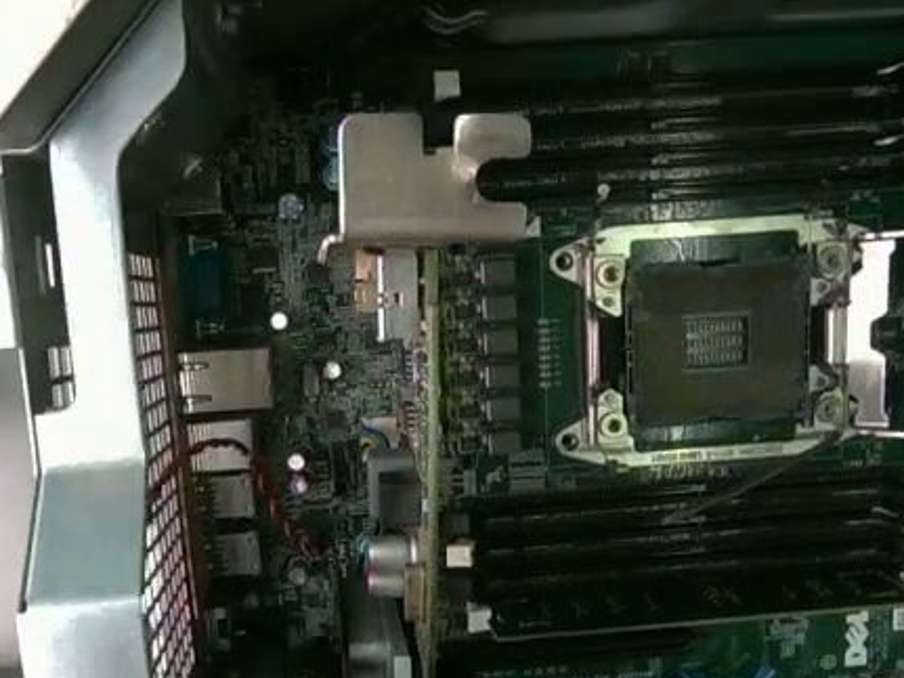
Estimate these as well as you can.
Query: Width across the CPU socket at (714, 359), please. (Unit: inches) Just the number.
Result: 3.1
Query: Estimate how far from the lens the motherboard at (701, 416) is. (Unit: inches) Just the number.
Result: 10.2
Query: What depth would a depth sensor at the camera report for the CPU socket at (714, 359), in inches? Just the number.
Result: 10.1
